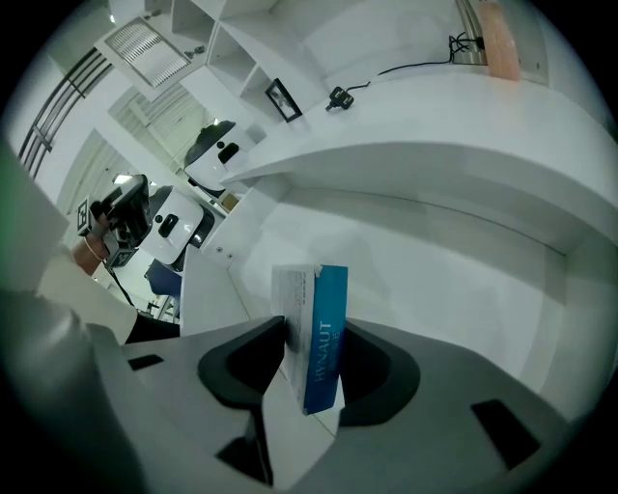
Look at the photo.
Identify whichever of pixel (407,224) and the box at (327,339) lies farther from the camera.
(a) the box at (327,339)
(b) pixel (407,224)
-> b
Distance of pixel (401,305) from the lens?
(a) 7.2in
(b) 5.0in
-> b
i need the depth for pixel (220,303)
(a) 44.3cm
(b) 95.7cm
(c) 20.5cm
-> c
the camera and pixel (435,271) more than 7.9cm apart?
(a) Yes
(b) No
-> a
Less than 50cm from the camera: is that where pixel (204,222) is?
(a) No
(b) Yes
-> a
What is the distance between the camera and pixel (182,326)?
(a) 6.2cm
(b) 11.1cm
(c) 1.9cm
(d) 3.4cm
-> b
